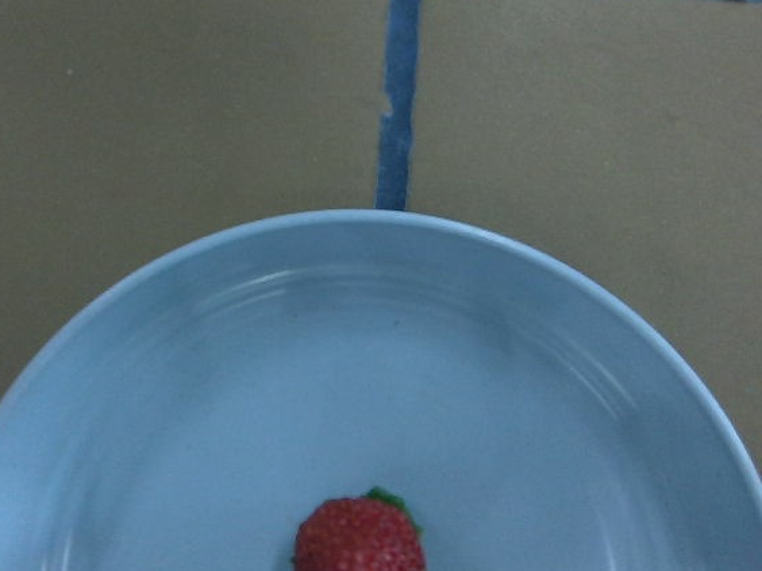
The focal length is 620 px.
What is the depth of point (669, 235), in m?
0.17
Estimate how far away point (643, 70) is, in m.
0.18
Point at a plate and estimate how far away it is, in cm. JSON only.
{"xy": [304, 236], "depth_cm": 15.5}
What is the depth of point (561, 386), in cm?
16.5
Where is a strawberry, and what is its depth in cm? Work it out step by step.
Pixel: (360, 552)
Edge pixels: (295, 549), (422, 549)
Apparent size = 422 − 295 = 127 px
Actual size ≈ 3.3 cm
Depth = focal length × actual size / apparent size = 620 × 3.3 / 127 = 16.1 cm
